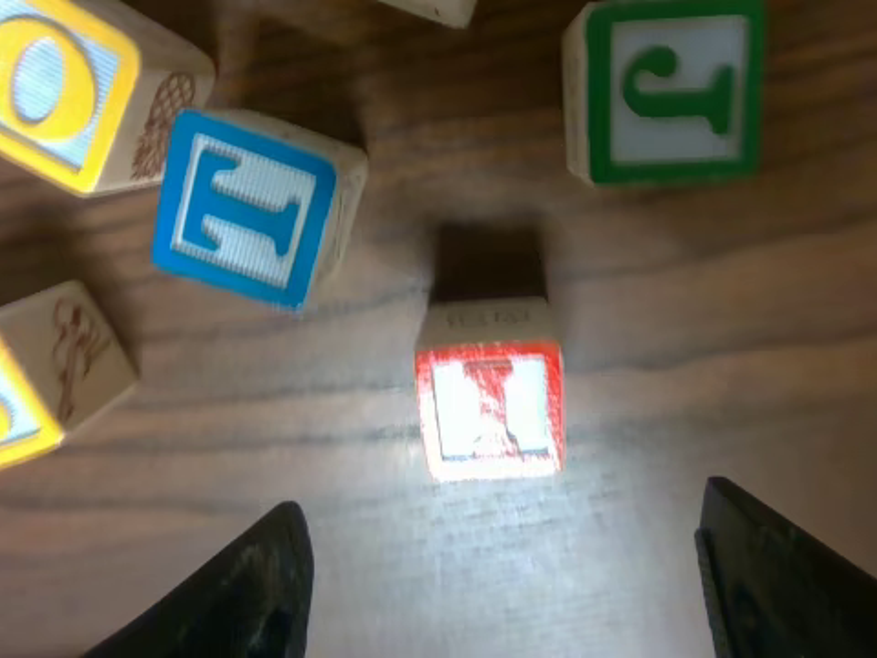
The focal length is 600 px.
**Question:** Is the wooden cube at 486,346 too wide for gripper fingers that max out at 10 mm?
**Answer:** Yes

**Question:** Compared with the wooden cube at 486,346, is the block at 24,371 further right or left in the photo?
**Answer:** Left

